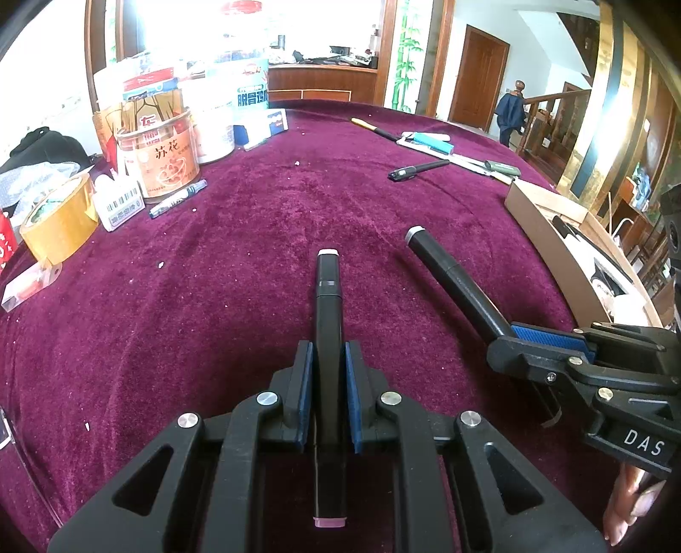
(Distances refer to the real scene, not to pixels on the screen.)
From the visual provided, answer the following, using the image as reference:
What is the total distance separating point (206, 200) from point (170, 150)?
6.5cm

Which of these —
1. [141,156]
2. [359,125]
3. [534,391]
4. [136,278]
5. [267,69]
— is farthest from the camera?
[359,125]

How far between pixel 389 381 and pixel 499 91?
18.314 feet

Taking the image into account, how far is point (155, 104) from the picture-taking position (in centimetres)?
15.8

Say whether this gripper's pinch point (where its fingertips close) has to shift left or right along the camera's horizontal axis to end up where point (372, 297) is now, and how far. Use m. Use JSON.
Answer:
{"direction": "right", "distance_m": 0.029}

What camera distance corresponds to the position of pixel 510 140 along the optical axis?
2.496 m

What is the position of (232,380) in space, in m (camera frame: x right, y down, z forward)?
(-0.048, 0.052, 0.121)

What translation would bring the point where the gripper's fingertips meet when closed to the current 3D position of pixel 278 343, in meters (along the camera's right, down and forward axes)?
(-0.026, 0.000, 0.008)

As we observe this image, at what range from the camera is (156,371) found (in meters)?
0.117

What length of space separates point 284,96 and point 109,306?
1070 millimetres

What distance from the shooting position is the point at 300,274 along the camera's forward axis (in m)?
0.172

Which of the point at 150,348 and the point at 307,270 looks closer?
the point at 150,348

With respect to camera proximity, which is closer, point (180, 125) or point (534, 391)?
point (534, 391)

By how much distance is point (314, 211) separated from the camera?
0.719 ft

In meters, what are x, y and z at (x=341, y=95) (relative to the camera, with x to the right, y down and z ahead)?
(0.060, -0.773, 0.915)

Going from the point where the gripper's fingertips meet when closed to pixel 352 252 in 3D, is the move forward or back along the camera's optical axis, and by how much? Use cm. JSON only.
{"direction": "forward", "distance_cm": 5.9}

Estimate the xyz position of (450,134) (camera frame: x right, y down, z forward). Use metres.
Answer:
(0.269, -0.315, 0.464)

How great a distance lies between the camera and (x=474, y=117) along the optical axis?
11.971 feet

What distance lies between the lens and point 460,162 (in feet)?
1.120

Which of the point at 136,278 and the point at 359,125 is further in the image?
the point at 359,125

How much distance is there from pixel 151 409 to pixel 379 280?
16.0 cm

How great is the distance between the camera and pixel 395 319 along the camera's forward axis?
154 mm

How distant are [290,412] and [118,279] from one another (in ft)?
0.572

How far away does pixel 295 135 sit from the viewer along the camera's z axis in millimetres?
352

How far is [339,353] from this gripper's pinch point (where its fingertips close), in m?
0.016

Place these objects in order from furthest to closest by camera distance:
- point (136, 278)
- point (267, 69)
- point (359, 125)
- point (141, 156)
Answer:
point (359, 125)
point (267, 69)
point (141, 156)
point (136, 278)

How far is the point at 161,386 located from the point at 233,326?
5.5 cm
